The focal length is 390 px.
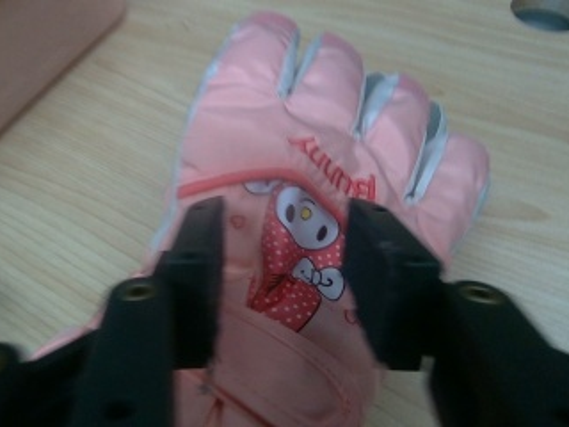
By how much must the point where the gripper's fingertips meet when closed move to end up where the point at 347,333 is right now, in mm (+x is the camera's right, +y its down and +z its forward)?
(20, 28, 0)

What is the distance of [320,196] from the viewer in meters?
0.130

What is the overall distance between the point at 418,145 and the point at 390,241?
88mm

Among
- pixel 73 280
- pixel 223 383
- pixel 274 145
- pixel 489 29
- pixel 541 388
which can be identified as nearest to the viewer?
pixel 541 388

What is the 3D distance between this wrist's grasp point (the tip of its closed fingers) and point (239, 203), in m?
0.023

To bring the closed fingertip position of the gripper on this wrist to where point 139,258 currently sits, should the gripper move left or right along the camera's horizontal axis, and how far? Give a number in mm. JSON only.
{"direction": "left", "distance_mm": 75}

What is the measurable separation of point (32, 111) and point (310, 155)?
23.1 cm

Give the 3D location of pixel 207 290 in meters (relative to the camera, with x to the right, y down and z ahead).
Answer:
(-0.015, 0.015, 0.073)

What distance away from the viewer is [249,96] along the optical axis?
15.1 centimetres

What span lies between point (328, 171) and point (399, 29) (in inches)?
7.68

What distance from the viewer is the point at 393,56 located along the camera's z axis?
265 mm

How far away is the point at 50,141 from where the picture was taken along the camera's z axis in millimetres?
244

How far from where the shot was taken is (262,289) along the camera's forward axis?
0.387 feet

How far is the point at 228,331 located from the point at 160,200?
0.436 feet

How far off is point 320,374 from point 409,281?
0.044m

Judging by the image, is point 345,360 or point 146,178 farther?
point 146,178

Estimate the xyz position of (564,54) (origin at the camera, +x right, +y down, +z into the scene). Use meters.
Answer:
(0.173, -0.099, 0.257)

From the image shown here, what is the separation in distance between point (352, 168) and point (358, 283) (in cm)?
6.0

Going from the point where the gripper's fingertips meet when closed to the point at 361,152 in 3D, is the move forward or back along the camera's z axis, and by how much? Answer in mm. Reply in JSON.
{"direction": "forward", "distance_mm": 32}

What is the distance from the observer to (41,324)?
0.183 meters

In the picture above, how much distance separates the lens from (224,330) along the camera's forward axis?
0.340 ft

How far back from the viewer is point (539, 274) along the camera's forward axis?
0.188m

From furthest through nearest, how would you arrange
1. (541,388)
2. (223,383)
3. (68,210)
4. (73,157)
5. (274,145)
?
1. (73,157)
2. (68,210)
3. (274,145)
4. (223,383)
5. (541,388)

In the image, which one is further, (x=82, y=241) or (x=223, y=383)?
(x=82, y=241)

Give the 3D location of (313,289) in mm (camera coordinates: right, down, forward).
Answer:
(9, 23, 119)

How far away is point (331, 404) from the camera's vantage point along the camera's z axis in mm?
104

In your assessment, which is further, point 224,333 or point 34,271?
point 34,271
